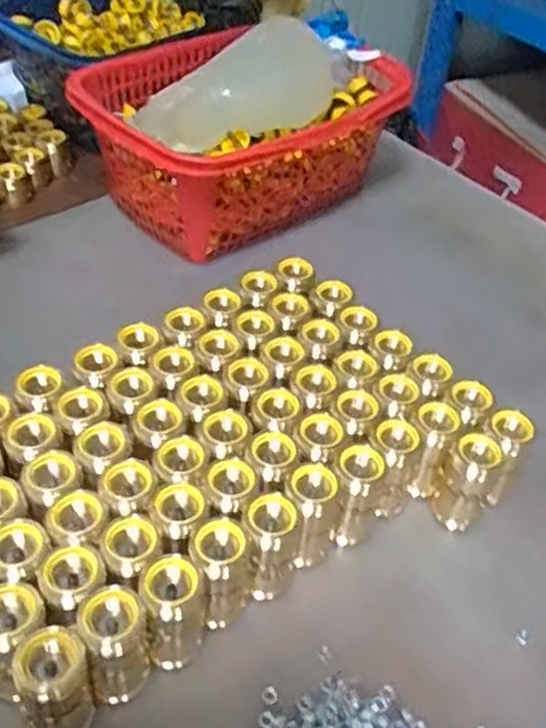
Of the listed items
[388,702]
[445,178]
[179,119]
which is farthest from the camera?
[445,178]

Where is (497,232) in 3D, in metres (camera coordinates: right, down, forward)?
(0.205, -0.120, 0.697)

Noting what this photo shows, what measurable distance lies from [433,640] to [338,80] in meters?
0.493

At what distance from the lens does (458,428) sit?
0.471m

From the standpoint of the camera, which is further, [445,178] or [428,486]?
[445,178]

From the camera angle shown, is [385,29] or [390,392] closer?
[390,392]

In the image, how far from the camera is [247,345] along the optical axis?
51.4cm

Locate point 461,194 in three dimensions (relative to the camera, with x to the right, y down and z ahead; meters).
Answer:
(0.179, -0.160, 0.720)

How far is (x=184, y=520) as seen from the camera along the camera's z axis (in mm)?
414

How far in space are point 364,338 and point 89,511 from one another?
8.62 inches

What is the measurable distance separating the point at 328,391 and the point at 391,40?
1.304m

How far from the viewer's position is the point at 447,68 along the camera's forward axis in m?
1.510

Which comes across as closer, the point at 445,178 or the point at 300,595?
the point at 300,595

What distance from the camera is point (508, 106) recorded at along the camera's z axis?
1.576 meters

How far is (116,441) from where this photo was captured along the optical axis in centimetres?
44.6

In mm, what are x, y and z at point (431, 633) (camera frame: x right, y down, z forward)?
(88, 150, 434)

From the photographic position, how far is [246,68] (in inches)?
24.91

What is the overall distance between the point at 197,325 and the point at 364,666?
0.240 m

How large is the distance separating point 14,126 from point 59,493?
18.32 inches

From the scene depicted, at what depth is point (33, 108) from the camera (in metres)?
0.766

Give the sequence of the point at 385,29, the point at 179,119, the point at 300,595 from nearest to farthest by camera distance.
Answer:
the point at 300,595, the point at 179,119, the point at 385,29

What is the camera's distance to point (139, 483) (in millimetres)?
430

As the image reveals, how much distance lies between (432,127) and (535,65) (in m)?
0.238
